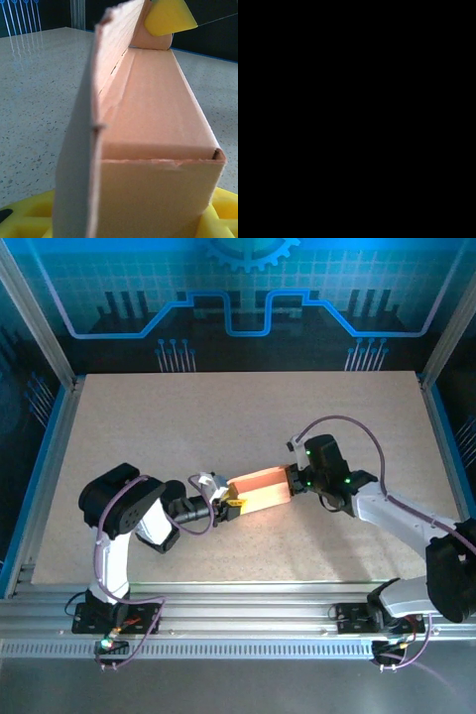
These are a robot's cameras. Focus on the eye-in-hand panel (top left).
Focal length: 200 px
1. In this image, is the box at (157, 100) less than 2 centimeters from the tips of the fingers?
no
